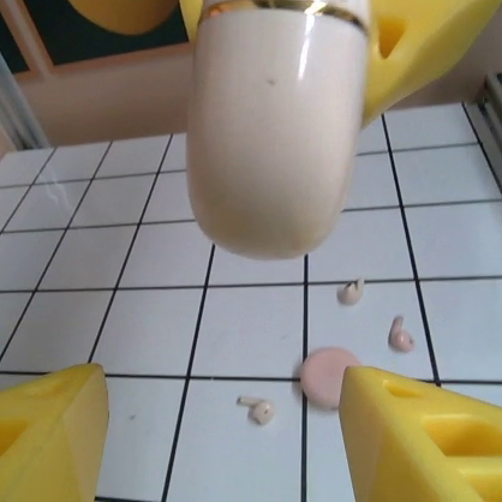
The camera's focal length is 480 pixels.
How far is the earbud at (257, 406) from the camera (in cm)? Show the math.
Actual span ≈ 2.5 cm
Opposite edges: (247, 396), (270, 419)
Apparent span = √((270 - 247)² + (419 - 396)²) = 33 px
Depth = focal length × actual span / apparent span = 480 × 2.5 / 33 = 36.4 cm
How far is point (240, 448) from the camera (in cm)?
35.6
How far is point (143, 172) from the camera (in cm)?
66.0
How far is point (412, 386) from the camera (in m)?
0.080
